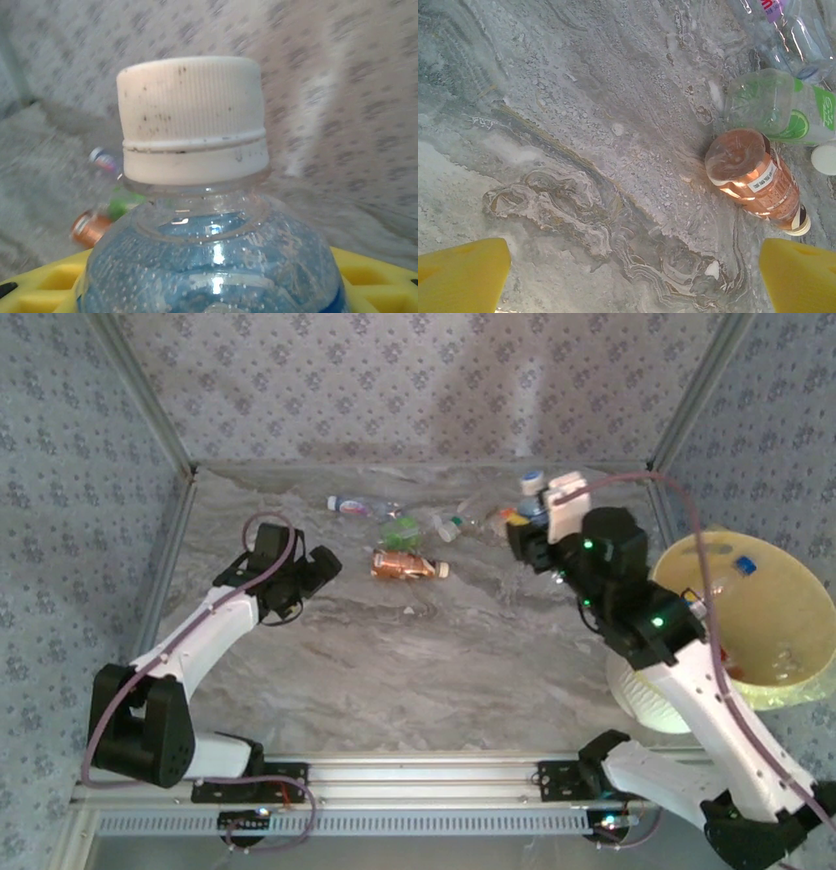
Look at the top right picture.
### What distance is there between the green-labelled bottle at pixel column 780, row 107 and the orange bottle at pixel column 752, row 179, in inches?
~2.7 in

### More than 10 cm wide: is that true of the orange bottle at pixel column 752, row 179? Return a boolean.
False

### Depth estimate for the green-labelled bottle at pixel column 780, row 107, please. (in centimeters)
~21.5 cm

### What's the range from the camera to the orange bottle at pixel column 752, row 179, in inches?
~7.8 in

